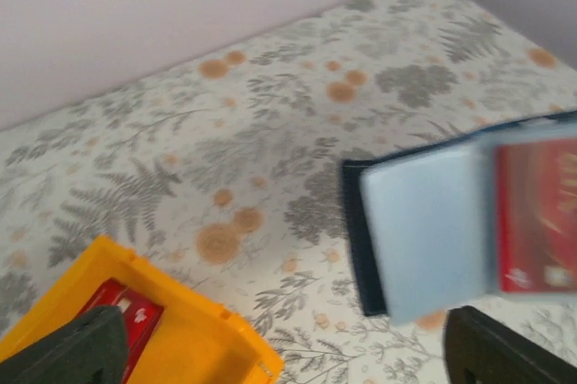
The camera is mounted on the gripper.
Seen from the wrist camera, should the robot steer its gripper left or right to approach the red credit card at (x=135, y=305)?
left

Measuring x from the photo's centre, increasing to the right, is the red credit card at (x=135, y=305)'s horizontal error negative or positive?
negative

